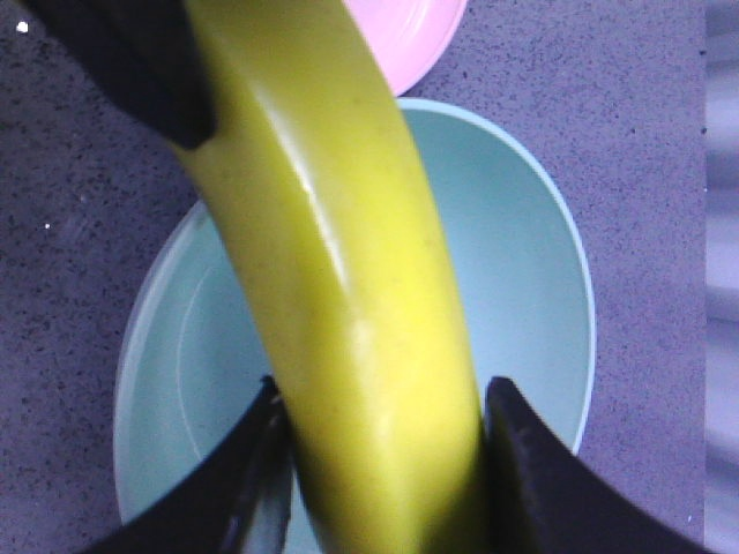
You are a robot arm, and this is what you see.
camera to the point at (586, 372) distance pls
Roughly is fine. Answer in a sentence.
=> From the lens, the point at (586, 372) is about 252 mm away.
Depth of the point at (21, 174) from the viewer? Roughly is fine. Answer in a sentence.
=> Relative to the camera, the point at (21, 174) sits at a depth of 205 mm.
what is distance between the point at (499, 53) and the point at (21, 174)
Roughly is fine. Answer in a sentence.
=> The Euclidean distance from the point at (499, 53) to the point at (21, 174) measures 260 mm.
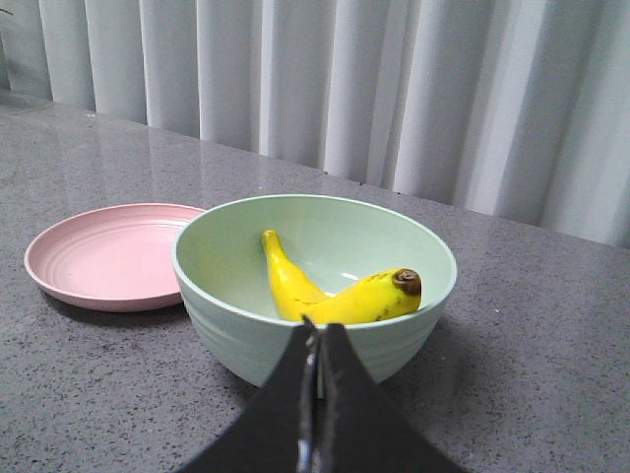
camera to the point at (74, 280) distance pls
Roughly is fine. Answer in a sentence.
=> From the lens, the point at (74, 280) is about 446 mm away.
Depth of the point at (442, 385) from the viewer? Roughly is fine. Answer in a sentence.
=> Relative to the camera, the point at (442, 385) sits at a depth of 364 mm.
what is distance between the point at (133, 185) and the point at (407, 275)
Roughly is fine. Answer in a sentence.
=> The Euclidean distance from the point at (133, 185) to the point at (407, 275) measures 519 mm.
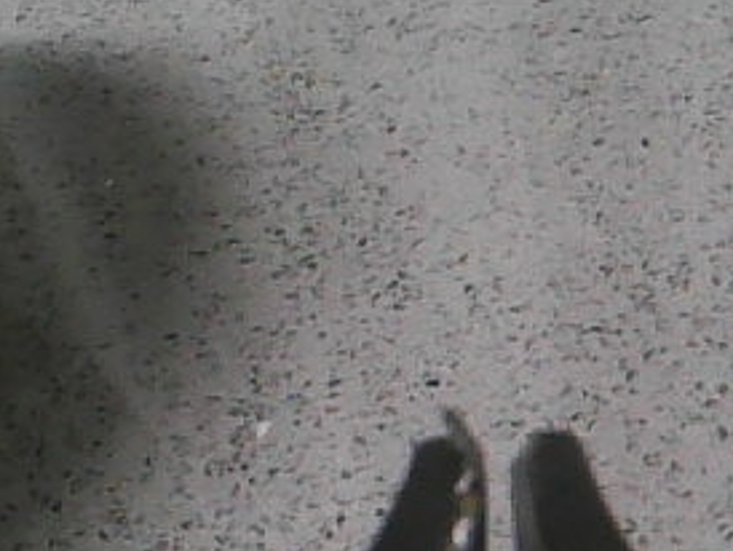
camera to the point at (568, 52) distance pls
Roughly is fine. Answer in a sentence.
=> From the lens, the point at (568, 52) is about 340 mm away.
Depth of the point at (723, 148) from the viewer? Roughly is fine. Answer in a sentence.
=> Relative to the camera, the point at (723, 148) sits at a depth of 304 mm.
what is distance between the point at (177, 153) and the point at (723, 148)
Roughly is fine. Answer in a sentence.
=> The Euclidean distance from the point at (177, 153) to the point at (723, 148) measures 136 mm.
